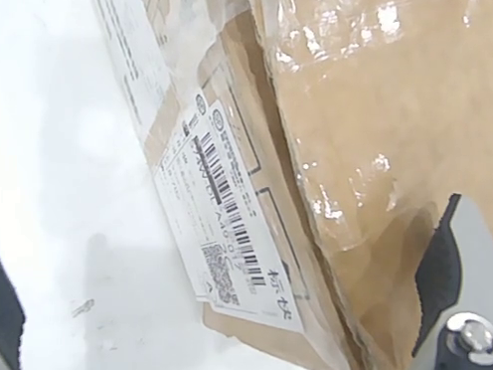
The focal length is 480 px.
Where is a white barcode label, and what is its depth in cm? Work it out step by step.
Pixel: (221, 231)
Edges: (178, 121), (256, 321)
Size in pixels = √((256 − 178)² + (321 − 121)²) = 215 px
Actual size ≈ 8.4 cm
Depth = focal length × actual size / size in pixels = 480 × 8.4 / 215 = 18.8 cm
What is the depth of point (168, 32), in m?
0.168
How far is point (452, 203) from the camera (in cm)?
11.2
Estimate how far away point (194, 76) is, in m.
0.156
